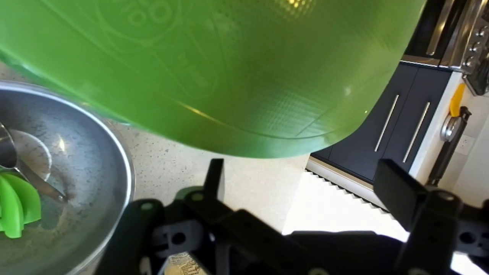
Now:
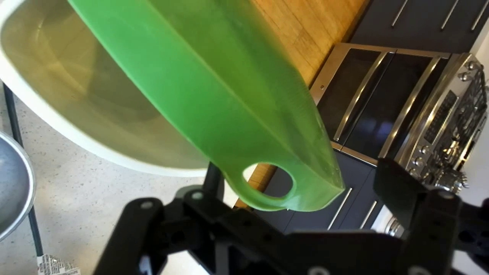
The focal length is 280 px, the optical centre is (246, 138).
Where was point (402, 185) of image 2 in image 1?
on the gripper
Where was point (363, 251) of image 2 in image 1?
on the gripper
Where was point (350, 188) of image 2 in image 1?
[397, 94]
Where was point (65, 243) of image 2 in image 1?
hidden
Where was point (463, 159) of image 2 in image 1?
out of view
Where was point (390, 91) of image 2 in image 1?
out of view
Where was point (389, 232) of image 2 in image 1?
[445, 131]
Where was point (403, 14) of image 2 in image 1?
out of view
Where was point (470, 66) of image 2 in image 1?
out of view
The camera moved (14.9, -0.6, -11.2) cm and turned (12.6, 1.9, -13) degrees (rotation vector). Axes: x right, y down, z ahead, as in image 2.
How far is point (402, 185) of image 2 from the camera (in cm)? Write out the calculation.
Same point in image 1: it moves with the camera, so can't triangulate
Estimated depth ≈ 13.3 cm
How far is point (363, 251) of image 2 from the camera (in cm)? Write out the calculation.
Same point in image 1: it moves with the camera, so can't triangulate
Estimated depth ≈ 8.8 cm
